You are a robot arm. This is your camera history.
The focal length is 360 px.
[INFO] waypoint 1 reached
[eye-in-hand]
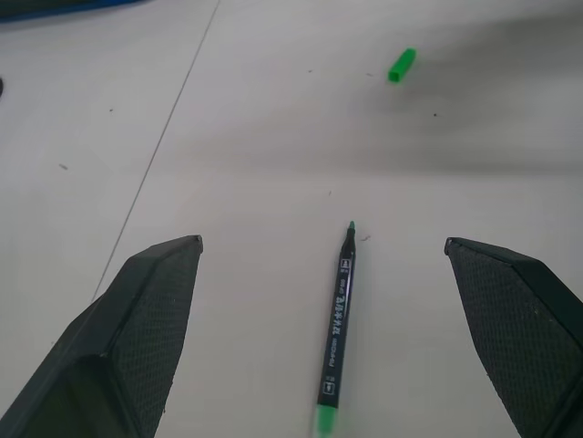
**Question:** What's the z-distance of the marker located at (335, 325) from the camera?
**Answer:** 7.5 inches

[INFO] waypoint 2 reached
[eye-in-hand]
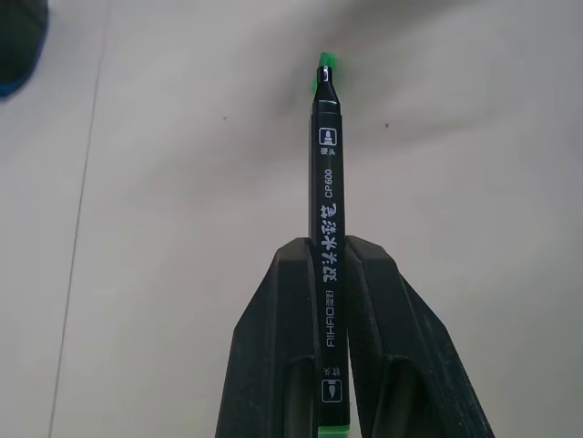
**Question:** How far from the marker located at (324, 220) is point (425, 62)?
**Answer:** 6.9 inches

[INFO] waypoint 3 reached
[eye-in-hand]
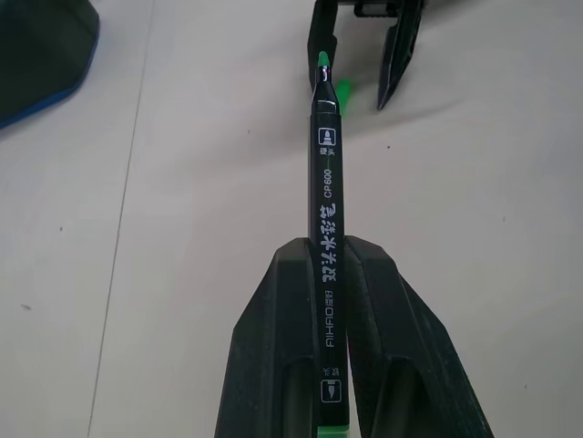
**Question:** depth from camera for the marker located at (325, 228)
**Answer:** 3.6 inches

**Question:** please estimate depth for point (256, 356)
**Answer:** 2.4 inches

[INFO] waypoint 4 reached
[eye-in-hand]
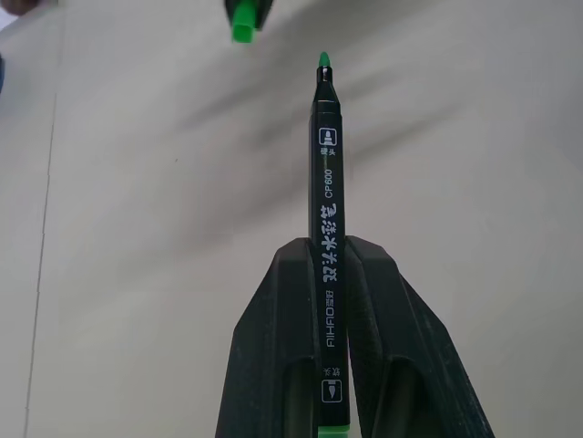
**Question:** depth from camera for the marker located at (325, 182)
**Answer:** 3.9 inches

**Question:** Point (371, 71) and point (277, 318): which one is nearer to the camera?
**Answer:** point (277, 318)

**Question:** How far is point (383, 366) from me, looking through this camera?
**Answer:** 2.4 inches

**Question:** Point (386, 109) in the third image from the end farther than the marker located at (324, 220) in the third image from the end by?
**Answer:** 4.6 inches

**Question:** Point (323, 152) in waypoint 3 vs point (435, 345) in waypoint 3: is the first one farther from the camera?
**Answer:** yes

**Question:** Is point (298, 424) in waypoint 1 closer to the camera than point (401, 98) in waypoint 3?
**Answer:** yes

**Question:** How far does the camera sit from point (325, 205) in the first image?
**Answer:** 9.3 inches

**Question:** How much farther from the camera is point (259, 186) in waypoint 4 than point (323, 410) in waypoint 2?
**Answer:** 5.1 inches

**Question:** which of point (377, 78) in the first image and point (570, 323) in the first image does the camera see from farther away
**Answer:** point (377, 78) in the first image

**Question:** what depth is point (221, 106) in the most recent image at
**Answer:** 10.0 inches

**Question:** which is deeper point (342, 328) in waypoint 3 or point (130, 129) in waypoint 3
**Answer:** point (130, 129) in waypoint 3

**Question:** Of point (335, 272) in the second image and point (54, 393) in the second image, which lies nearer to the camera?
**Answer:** point (335, 272) in the second image

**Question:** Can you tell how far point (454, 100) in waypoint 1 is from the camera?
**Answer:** 10.1 inches

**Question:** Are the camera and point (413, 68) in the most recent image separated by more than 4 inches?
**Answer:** yes

